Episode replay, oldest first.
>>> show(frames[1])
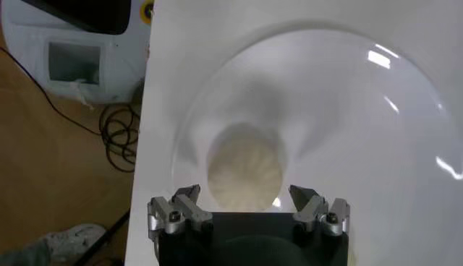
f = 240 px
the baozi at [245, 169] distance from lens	242 mm
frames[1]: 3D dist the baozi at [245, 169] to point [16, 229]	1314 mm
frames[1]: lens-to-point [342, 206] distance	167 mm
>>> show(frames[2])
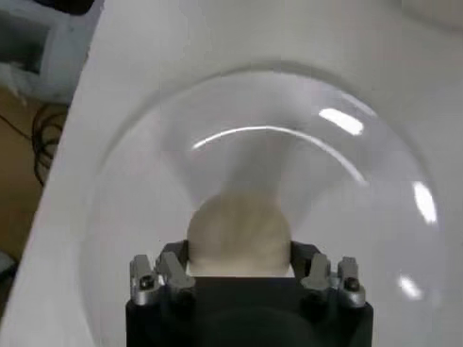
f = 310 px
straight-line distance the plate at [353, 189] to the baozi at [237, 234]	130 mm
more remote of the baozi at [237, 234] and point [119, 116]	point [119, 116]
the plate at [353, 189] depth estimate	291 mm
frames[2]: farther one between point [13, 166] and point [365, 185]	point [13, 166]
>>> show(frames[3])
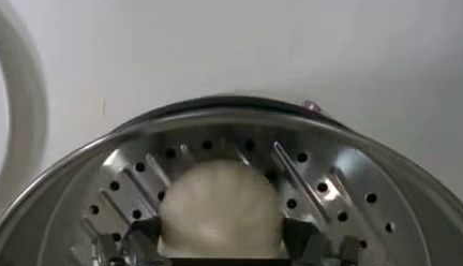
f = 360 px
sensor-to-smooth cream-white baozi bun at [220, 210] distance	222 mm
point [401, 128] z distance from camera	381 mm
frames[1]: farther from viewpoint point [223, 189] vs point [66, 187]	point [66, 187]
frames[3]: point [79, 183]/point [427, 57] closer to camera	point [79, 183]
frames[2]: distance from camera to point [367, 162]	287 mm
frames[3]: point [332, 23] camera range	367 mm
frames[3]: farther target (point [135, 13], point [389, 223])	point [135, 13]
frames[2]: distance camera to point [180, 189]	279 mm
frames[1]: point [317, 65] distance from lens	267 mm
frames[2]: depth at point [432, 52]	302 mm
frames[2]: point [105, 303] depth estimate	274 mm
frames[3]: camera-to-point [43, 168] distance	380 mm
